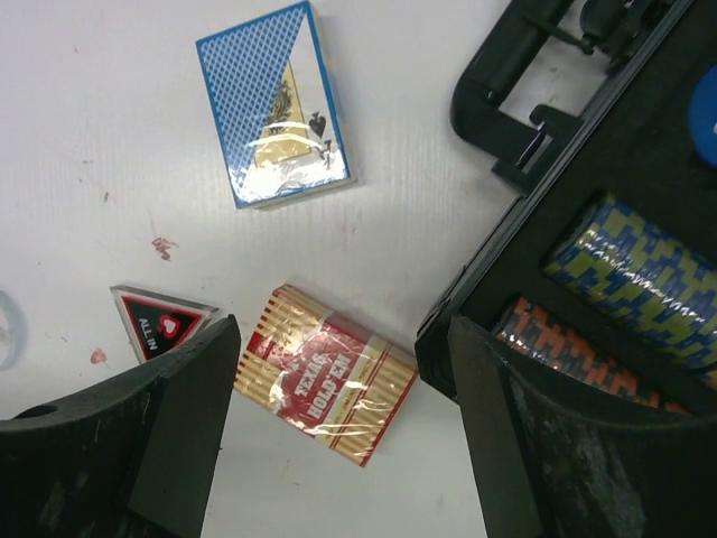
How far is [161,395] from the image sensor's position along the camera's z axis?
0.302 ft

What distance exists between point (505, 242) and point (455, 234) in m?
0.056

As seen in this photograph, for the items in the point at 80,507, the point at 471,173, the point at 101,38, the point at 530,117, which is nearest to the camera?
the point at 80,507

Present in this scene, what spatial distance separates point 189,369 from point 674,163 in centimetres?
19.4

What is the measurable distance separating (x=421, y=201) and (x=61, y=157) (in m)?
0.230

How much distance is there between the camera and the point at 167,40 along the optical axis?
0.252m

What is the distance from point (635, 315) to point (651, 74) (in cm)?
9.0

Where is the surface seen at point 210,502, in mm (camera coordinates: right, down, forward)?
(-101, 154, 290)

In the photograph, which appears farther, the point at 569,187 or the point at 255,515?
the point at 255,515

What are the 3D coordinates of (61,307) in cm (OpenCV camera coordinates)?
(-20.2, 2.4, 29.2)

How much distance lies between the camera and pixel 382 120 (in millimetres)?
234

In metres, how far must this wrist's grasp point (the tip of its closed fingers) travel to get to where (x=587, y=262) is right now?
0.093

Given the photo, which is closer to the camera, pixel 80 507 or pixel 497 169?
pixel 80 507

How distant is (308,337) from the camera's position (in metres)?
0.237

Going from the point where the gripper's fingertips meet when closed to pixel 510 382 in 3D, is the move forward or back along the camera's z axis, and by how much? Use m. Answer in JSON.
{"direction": "back", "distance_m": 0.059}

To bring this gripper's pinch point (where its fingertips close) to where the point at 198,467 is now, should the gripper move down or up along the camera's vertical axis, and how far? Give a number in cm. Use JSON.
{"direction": "down", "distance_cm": 3.1}

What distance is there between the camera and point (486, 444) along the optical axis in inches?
4.22

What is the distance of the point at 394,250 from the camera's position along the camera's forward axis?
24.2cm

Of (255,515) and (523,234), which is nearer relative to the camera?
(523,234)

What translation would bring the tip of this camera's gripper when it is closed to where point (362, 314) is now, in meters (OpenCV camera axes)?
(0.007, 0.005, 0.102)

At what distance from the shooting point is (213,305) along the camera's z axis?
270 mm

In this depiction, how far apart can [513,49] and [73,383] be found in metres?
0.337

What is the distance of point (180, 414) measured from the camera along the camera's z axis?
10.2 cm

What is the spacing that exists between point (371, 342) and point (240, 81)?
0.499 feet

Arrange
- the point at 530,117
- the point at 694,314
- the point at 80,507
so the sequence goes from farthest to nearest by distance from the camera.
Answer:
the point at 530,117 > the point at 694,314 > the point at 80,507

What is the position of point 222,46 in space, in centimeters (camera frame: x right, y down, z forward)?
(-7.2, -11.6, 22.5)

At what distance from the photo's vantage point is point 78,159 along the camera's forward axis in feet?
0.900
